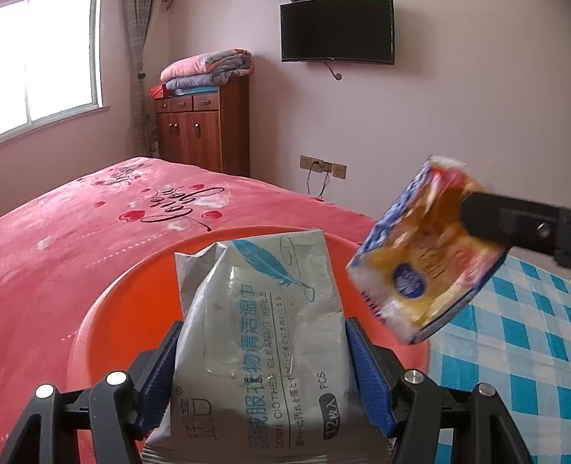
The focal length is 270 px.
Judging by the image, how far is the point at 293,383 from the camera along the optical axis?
0.088 metres

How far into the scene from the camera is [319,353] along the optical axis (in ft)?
0.323

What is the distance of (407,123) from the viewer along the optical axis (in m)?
1.342

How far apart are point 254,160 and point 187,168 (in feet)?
3.320

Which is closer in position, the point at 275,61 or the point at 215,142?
the point at 275,61

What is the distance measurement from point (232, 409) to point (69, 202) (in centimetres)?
124.4

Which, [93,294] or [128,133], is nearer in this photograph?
[93,294]

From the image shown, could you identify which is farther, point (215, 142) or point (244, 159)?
point (244, 159)

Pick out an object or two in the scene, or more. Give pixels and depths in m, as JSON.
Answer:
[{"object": "orange basin", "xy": [124, 315], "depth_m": 0.161}]

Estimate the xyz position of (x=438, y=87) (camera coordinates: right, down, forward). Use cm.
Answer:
(83.2, -79.4, 114.0)

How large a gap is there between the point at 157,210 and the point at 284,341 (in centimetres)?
80.0

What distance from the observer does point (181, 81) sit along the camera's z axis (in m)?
1.683

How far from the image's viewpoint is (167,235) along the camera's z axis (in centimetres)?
66.1

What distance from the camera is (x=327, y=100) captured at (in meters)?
1.564

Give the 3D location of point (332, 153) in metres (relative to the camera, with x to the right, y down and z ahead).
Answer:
(0.311, -0.516, 1.705)

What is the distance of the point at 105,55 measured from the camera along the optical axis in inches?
64.77

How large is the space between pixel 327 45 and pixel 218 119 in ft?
2.928

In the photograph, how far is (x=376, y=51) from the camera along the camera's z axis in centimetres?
116.7
